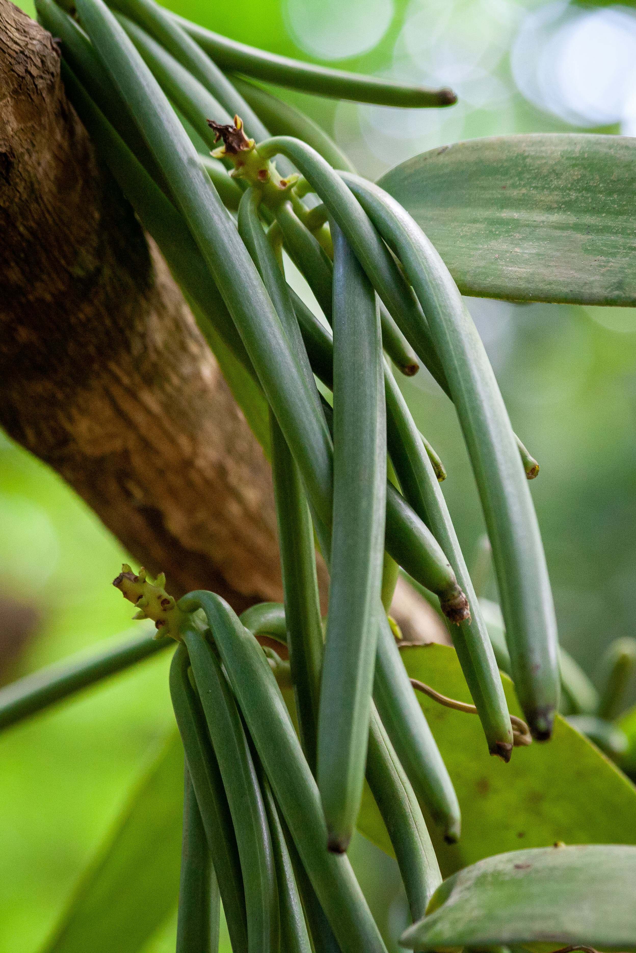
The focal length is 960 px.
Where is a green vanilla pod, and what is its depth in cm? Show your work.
Location: (350, 544)
Endpoints: (345, 239), (345, 849)
Size in pixels = 849 - 239 = 610 px
Real size ≈ 15.0 cm
Distance from the camera = focal length · real size / size in pixels = 960 · 15.0 / 610 = 23.6 cm
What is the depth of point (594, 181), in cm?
30.2
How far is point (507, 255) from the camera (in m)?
0.298
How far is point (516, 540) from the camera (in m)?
0.219
